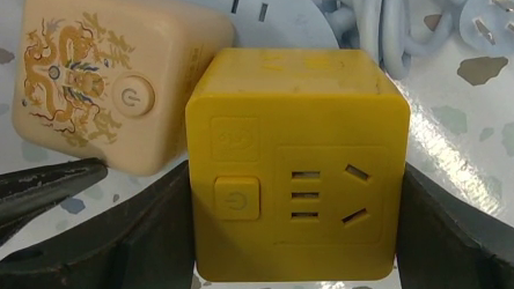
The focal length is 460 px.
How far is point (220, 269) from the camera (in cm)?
13.0
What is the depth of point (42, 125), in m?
0.15
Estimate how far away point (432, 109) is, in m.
0.23
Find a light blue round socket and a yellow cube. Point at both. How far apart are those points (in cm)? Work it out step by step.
Light blue round socket: pixel (272, 14), depth ≈ 19.3 cm
Yellow cube: pixel (298, 132), depth ≈ 12.0 cm
Gap across the image ≈ 4.9 cm
Depth gap = 19.3 − 12.0 = 7.3 cm
Straight-line distance = √(gap across the image² + depth gap²) = √(4.9² + 7.3²) = 8.8 cm
